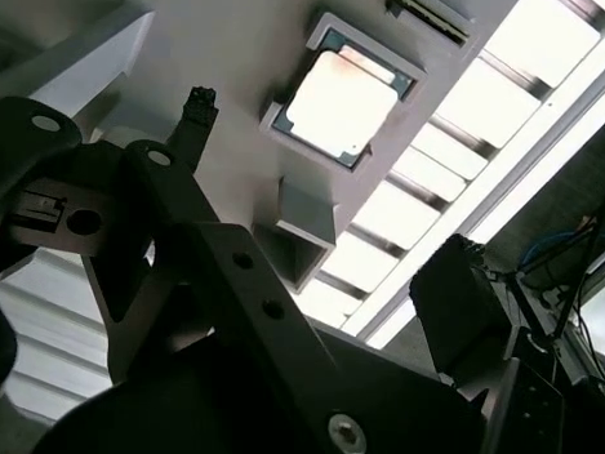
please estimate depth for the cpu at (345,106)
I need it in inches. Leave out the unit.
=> 9.5
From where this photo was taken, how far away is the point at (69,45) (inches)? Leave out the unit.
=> 6.6
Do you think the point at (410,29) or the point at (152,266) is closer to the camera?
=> point at (152,266)
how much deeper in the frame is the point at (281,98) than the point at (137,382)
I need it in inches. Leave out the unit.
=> 7.4
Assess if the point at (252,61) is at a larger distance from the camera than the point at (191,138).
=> yes
